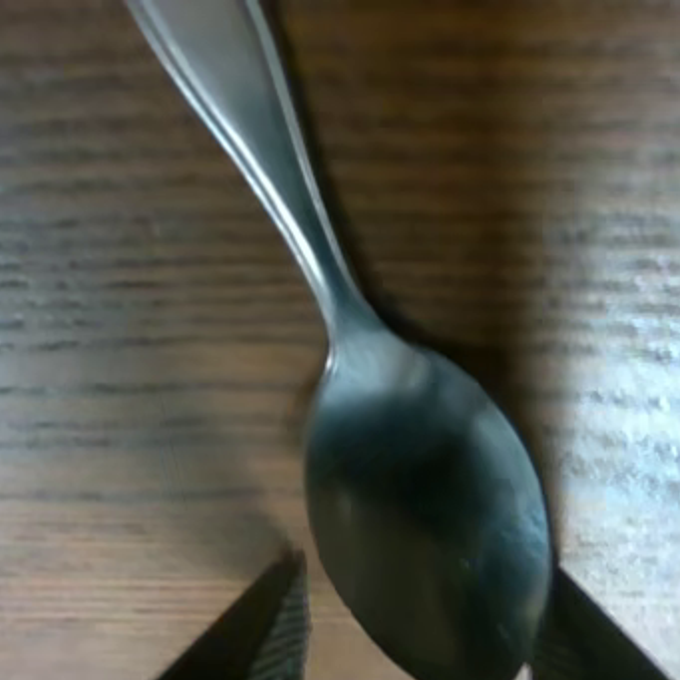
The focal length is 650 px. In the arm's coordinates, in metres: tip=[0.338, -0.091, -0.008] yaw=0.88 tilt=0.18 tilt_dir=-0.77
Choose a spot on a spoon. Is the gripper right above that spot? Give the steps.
Spoon: pixel (421, 481)
Going straight down, the gripper lands at: (407, 594)
Gap right in the image ≈ 0.003 m
Gap up in the image ≈ 0.028 m
Image right, in the arm's axes = (cos(yaw), sin(yaw)) = (cos(0.88), sin(0.88)) = (0.637, 0.771)
Image up, in the arm's axes = (-sin(yaw), cos(yaw)) = (-0.771, 0.637)
Move = gap right * image right + gap up * image up = 0.003 * (0.637, 0.771) + 0.028 * (-0.771, 0.637) = (-0.020, 0.020) m
Goal = tip + move = (0.338, -0.091) + (-0.020, 0.020) = (0.318, -0.071) m
Length of the move = sqrt((-0.020)^2 + 0.020^2) = 0.028 m
Lined up (within 0.02 m)? 0.028 >= 0.02, so no
